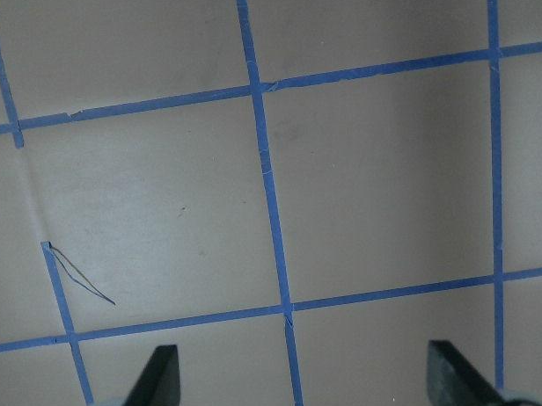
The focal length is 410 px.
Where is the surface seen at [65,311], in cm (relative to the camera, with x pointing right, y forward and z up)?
(-22.9, 45.5, -12.1)

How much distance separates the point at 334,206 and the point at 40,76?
12.70 inches

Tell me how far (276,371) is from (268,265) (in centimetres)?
13.1

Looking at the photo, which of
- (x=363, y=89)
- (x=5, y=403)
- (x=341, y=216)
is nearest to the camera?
(x=363, y=89)

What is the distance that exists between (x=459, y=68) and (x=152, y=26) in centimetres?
30.3

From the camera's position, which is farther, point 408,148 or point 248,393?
point 248,393

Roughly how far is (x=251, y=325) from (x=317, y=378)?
103mm

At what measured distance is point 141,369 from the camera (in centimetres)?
47.4

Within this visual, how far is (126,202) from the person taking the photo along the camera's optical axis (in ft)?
1.410

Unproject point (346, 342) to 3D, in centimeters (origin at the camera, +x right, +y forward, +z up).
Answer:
(8.6, 47.0, -16.1)

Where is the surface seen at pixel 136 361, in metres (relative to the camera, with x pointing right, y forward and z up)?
(-0.155, 0.471, -0.183)

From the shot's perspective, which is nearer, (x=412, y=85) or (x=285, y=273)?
(x=412, y=85)

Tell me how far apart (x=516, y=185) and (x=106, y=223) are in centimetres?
43.7

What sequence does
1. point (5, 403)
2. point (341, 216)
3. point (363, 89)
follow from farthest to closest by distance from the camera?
point (5, 403)
point (341, 216)
point (363, 89)

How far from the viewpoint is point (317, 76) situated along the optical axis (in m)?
0.406

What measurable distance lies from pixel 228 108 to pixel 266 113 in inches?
1.51

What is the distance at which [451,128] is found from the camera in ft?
1.376

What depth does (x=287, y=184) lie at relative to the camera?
1.407 feet

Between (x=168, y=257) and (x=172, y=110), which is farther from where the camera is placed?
(x=168, y=257)

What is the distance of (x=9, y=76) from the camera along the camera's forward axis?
0.400 meters

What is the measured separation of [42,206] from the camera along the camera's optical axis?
429mm

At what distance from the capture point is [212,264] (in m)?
0.447

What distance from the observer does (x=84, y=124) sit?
0.411 meters
